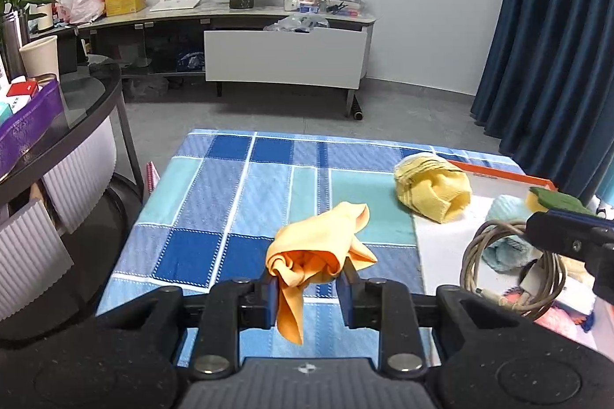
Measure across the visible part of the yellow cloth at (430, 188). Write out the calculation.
Real span ≈ 7.2 cm
Edges: (418, 213), (445, 159)
Apparent span = √((445 - 418)² + (213 - 159)²) = 60 px
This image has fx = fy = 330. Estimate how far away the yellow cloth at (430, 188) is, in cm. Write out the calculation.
Distance from the camera = focal length · real span / apparent span = 330 · 7.2 / 60 = 39.6 cm
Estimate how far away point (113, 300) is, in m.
0.255
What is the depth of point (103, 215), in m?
0.824
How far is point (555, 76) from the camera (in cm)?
95.6
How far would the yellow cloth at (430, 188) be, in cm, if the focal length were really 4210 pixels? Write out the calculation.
Distance from the camera = focal length · real span / apparent span = 4210 · 7.2 / 60 = 505.2 cm
